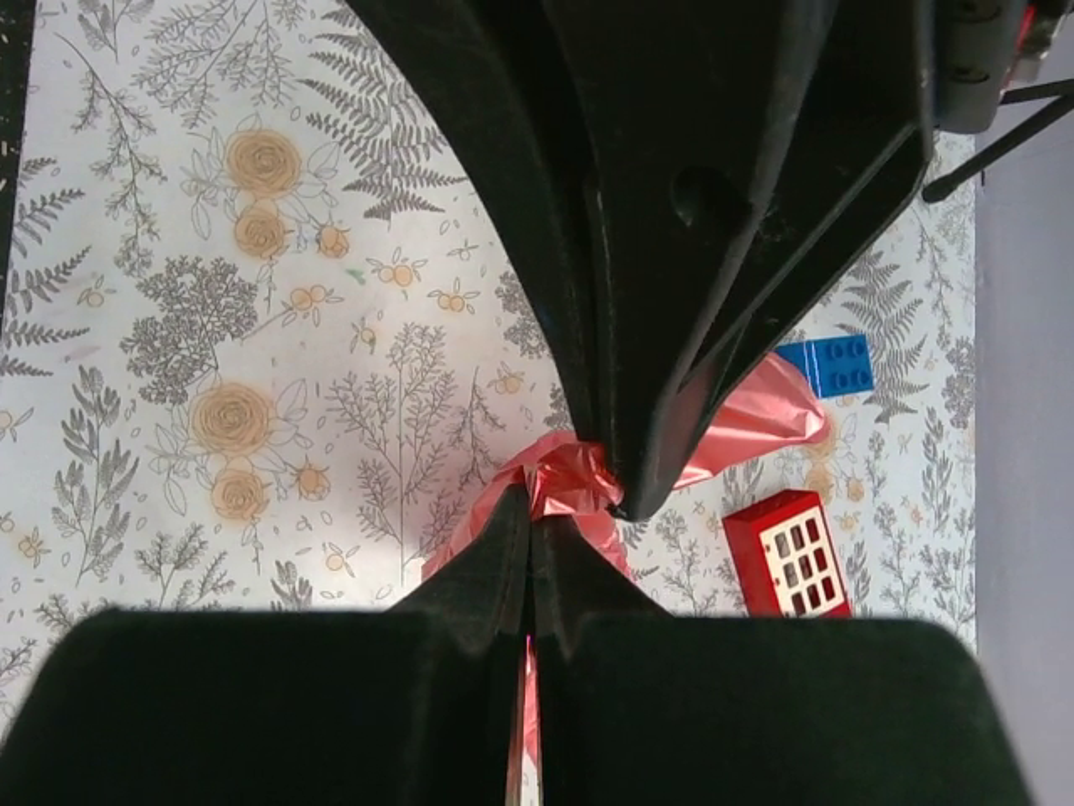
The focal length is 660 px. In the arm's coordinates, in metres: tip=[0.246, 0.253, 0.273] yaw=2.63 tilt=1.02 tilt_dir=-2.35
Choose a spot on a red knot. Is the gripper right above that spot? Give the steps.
Red knot: pixel (571, 479)
Going straight down, the gripper lands at: (531, 495)
Gap right in the picture ≈ -0.006 m (as if seen from straight overhead; perspective puts the point's pixel right of the landing spot)
Gap up in the picture ≈ 0.004 m
Picture right, in the arm's axes = (cos(yaw), sin(yaw)) = (cos(2.63), sin(2.63)) = (-0.872, 0.490)
Picture up, in the arm's axes = (-sin(yaw), cos(yaw)) = (-0.490, -0.872)
Move = gap right × picture right + gap up × picture up = -0.006 × (-0.872, 0.490) + 0.004 × (-0.490, -0.872) = (0.003, -0.006) m
New position = tip + move = (0.246, 0.253) + (0.003, -0.006) = (0.249, 0.247) m
Length of the move = √(0.003² + (-0.006)²) = 0.007 m
Lined up (within 0.02 m)? 0.007 < 0.02, so yes
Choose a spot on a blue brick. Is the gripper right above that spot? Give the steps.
Blue brick: pixel (831, 365)
Going straight down, the gripper lands at: (531, 495)
Gap right in the picture ≈ 0.223 m
Gap up in the picture ≈ 0.062 m
Picture right, in the arm's axes = (cos(yaw), sin(yaw)) = (cos(2.63), sin(2.63)) = (-0.872, 0.490)
Picture up, in the arm's axes = (-sin(yaw), cos(yaw)) = (-0.490, -0.872)
Move = gap right × picture right + gap up × picture up = 0.223 × (-0.872, 0.490) + 0.062 × (-0.490, -0.872) = (-0.225, 0.055) m
New position = tip + move = (0.246, 0.253) + (-0.225, 0.055) = (0.021, 0.308) m
Length of the move = √((-0.225)² + 0.055²) = 0.232 m
Lined up (within 0.02 m)? 0.232 ≥ 0.02, so no
